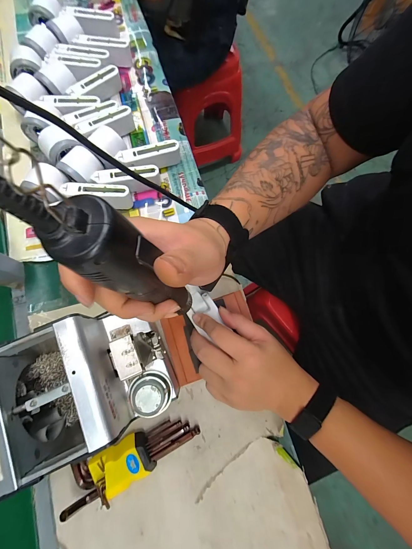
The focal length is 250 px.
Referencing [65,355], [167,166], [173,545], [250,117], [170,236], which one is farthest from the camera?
[250,117]

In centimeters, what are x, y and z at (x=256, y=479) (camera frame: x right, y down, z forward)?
(7.0, 28.7, 34.5)

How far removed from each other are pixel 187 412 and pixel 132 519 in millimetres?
146

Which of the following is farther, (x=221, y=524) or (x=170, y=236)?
(x=221, y=524)

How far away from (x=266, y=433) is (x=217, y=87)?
3.911 ft

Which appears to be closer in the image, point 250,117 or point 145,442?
point 145,442

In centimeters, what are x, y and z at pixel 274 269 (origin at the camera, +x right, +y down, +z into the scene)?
(13.6, -1.1, 49.1)

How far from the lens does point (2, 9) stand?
577mm

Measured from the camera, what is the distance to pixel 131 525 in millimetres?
326

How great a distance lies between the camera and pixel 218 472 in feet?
1.105

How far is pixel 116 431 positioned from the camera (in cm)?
23.1

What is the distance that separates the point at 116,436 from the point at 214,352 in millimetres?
123

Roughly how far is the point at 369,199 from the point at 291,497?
0.480 metres

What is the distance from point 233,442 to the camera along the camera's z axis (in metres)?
0.349

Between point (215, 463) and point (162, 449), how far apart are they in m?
0.076

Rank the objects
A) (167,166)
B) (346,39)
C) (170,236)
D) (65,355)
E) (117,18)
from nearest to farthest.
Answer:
1. (170,236)
2. (65,355)
3. (167,166)
4. (117,18)
5. (346,39)

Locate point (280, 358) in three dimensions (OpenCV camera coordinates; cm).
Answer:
(8.9, 10.0, 29.3)

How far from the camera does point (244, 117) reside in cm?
152.8

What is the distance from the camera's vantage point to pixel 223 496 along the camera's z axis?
333 millimetres

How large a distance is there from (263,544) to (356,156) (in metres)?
0.514

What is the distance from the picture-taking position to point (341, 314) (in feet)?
1.409

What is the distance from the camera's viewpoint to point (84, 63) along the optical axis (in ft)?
1.594

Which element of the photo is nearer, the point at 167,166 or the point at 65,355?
the point at 65,355
